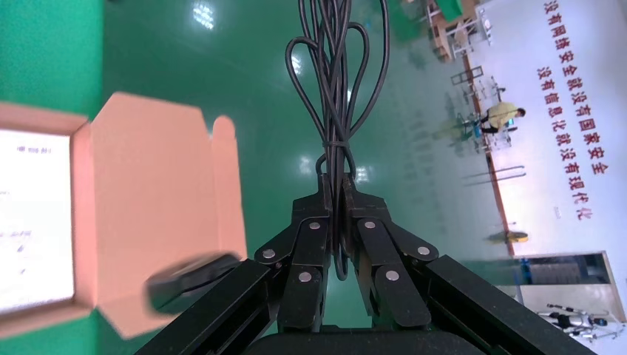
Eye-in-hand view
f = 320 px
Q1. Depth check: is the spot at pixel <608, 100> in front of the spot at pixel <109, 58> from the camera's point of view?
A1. No

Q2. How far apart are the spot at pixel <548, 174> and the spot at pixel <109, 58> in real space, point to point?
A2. The actual distance between the spot at pixel <548, 174> and the spot at pixel <109, 58> is close to 6.22 m.

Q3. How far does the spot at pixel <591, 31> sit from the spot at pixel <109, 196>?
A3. The real-world distance between the spot at pixel <109, 196> and the spot at pixel <591, 31> is approximately 6.69 m.

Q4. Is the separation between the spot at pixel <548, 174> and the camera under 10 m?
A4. Yes

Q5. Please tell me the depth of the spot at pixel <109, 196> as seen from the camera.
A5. From where the picture was taken, the spot at pixel <109, 196> is about 0.40 m away.

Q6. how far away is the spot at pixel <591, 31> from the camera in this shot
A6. Seen from the camera, the spot at pixel <591, 31> lies at a depth of 4.84 m.

